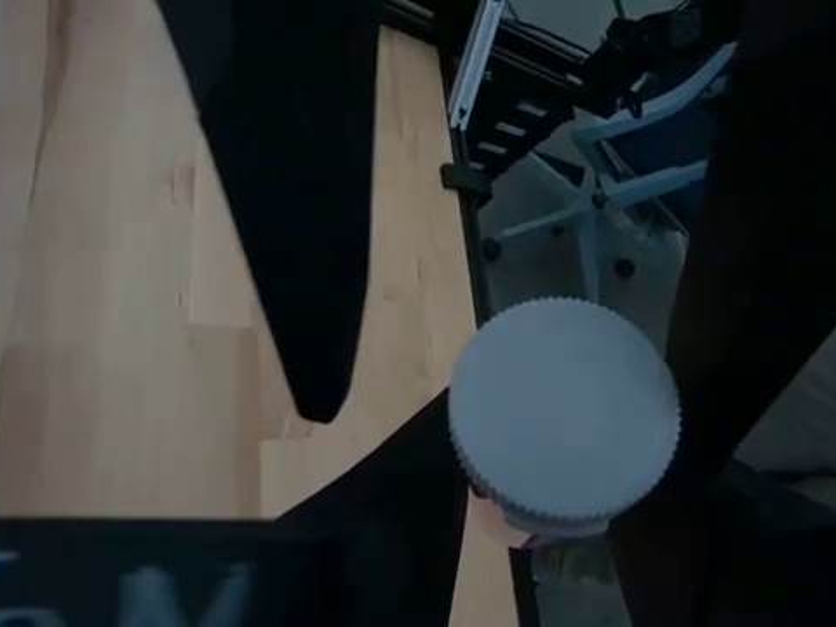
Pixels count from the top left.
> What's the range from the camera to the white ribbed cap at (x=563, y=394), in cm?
Roughly 7.0cm from the viewpoint.
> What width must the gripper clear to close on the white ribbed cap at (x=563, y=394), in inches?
About 1.1in.
